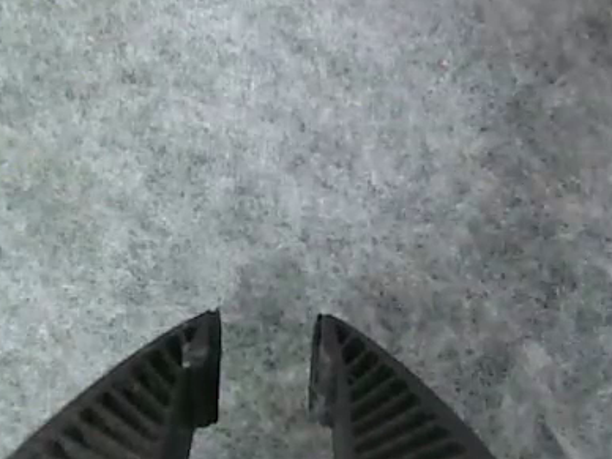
Say whether the spot at [179, 319] is located less than 28 centimetres from the camera that shot this. Reply YES or NO.
Answer: YES
Say whether the spot at [256, 190] is located less than 30 centimetres from the camera that shot this. Reply YES or NO.
Answer: YES
Say whether the spot at [551, 104] is located less than 30 centimetres from the camera that shot this. Reply YES or NO.
Answer: YES
Say whether the spot at [40, 85] is located less than 8 centimetres from the camera that shot this. Reply YES or NO.
Answer: NO
Say whether the spot at [196, 420] is located less than 20 centimetres from the camera that shot this. Reply YES or NO.
Answer: YES
